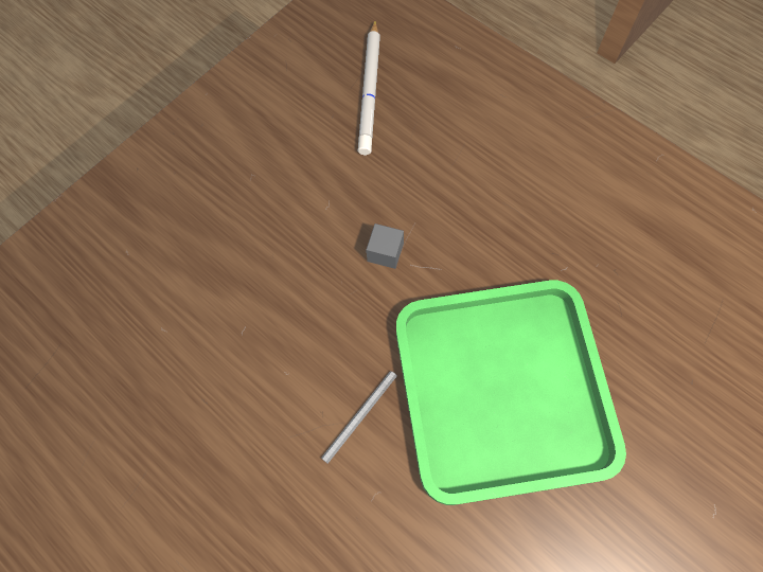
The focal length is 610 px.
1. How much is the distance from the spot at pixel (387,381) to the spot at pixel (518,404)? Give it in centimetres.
9.9 centimeters
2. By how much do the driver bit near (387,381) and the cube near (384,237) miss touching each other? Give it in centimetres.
8.5 centimeters
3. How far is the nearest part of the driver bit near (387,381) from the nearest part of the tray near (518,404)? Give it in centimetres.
0.5 centimeters
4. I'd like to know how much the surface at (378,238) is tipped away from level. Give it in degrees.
0°
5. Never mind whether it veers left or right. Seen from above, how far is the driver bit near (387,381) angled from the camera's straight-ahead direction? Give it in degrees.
43°
